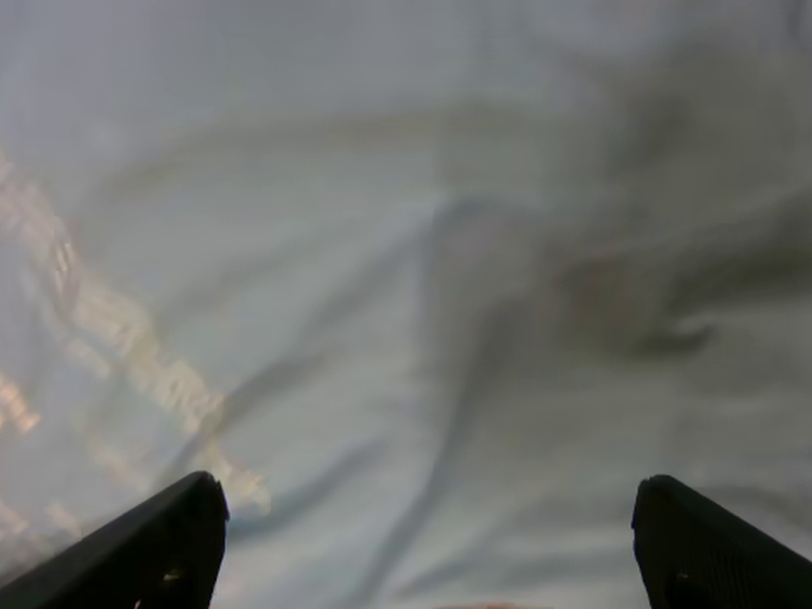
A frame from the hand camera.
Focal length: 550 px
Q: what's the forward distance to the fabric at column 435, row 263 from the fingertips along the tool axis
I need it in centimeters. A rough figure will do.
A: 10cm forward.
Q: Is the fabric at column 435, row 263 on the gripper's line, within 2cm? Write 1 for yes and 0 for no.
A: 1
